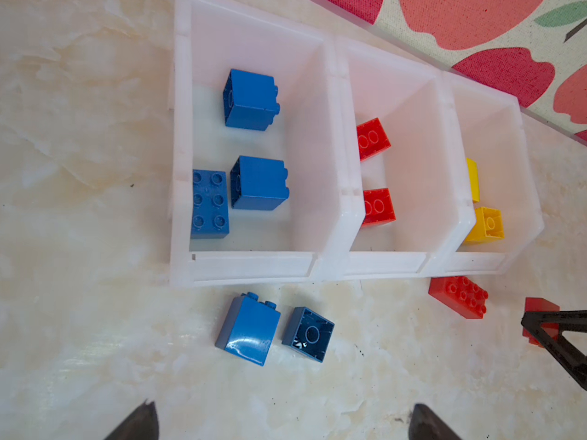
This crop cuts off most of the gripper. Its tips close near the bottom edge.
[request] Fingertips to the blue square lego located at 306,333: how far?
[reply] 153 mm, roughly.
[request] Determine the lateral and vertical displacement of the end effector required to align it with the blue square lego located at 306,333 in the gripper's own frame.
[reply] It's 18 mm right and 84 mm down in the gripper's frame.
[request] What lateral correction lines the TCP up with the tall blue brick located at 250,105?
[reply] I'd say 27 mm left.
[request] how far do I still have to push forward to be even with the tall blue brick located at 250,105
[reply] About 211 mm along the axis.
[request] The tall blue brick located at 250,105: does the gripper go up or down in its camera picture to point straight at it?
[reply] It's up.
